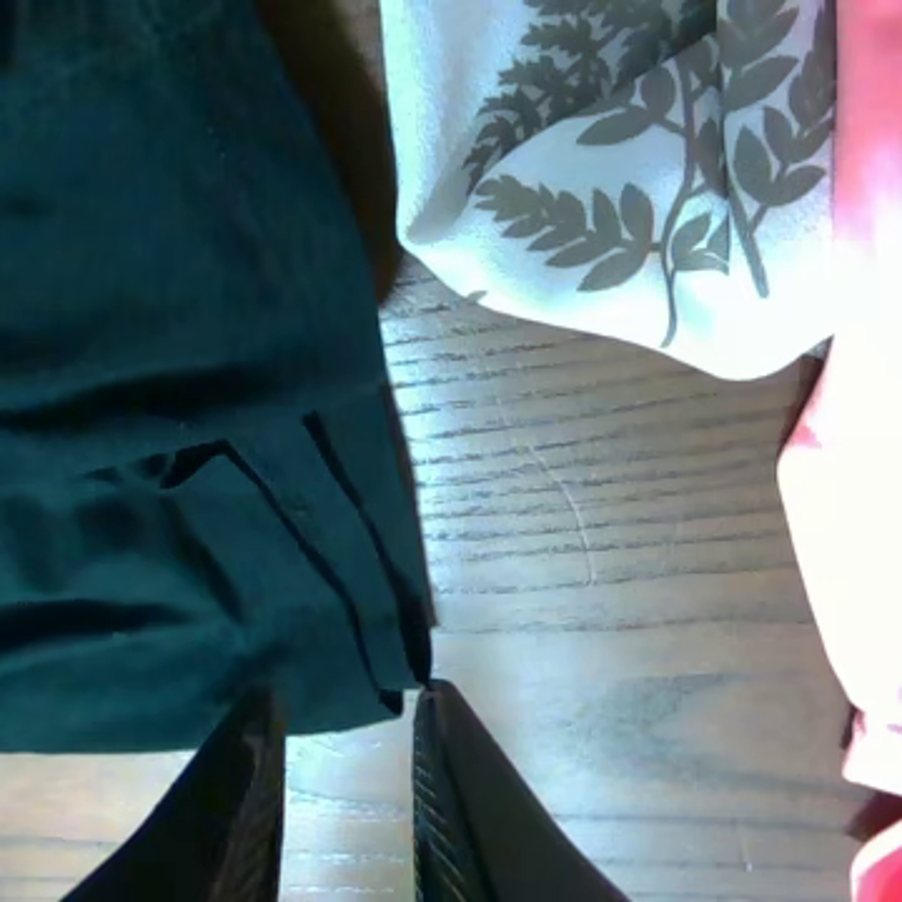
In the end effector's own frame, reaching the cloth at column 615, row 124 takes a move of 38 mm right, 65 mm up and 53 mm forward.
